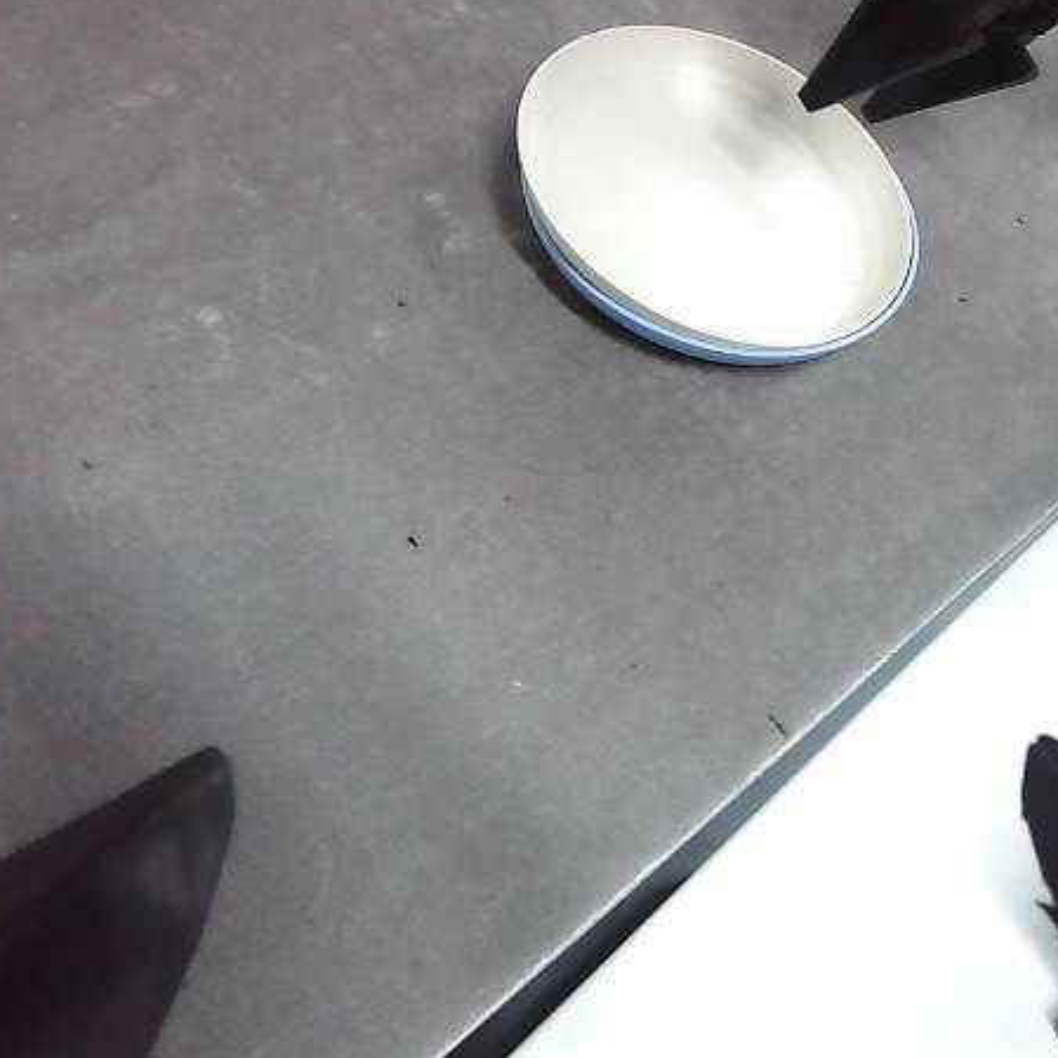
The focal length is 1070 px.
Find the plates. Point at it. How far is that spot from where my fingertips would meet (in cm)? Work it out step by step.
Where the fingertips would meet: pixel (641, 771), depth: about 12.3 cm
Plates: pixel (708, 184), depth: about 54.0 cm
Ahead = object depth - fingertip depth = 54.0 - 12.3 = 41.7 cm
Right of the fingertips: about 3.7 cm
Down from the fingertips: about -19.6 cm
Distance = sqrt(ahead^2 + right^2 + down^2) = sqrt(41.7^2 + 3.7^2 + (-19.6)^2) = 46.2 cm
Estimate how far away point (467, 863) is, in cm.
36.0
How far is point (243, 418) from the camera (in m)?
0.428
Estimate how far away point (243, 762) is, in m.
0.361
